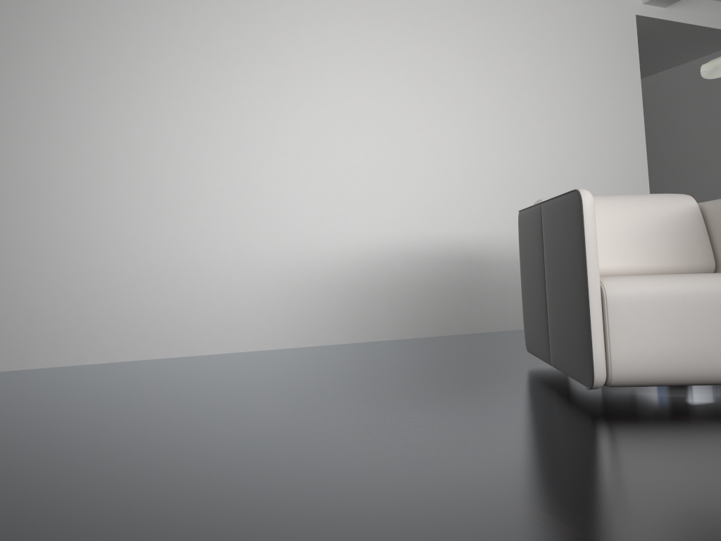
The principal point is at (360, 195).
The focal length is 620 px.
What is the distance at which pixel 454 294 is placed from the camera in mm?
3815

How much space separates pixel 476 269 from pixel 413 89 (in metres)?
1.19

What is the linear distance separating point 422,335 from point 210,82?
1.90 metres

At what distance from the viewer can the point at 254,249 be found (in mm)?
3371

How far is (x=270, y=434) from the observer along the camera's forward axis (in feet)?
5.42

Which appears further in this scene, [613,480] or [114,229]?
[114,229]

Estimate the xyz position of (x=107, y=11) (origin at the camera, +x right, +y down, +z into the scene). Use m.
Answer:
(-1.31, -0.96, 3.22)

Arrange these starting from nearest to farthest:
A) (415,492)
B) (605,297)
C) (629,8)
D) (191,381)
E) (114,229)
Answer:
(415,492), (605,297), (191,381), (114,229), (629,8)

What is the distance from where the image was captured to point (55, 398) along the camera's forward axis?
7.25ft

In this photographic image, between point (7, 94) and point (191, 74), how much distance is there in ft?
2.90

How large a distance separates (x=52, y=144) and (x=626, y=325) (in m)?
2.67

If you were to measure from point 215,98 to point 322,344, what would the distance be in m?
1.48

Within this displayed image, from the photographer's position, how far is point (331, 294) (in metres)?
3.51

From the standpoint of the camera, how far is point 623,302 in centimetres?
185

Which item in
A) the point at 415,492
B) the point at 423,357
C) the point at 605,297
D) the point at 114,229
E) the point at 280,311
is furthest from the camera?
the point at 280,311

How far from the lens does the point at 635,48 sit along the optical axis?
4.65m

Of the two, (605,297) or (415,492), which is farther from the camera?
(605,297)

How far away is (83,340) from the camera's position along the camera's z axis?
3.00 meters

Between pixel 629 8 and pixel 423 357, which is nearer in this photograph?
pixel 423 357

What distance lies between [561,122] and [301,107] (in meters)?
1.88

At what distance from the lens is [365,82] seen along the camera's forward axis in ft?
12.3

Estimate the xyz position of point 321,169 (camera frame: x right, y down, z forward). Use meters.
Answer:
(-0.23, -0.15, 3.57)

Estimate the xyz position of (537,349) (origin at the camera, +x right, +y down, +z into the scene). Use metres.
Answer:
(0.70, 0.61, 2.47)
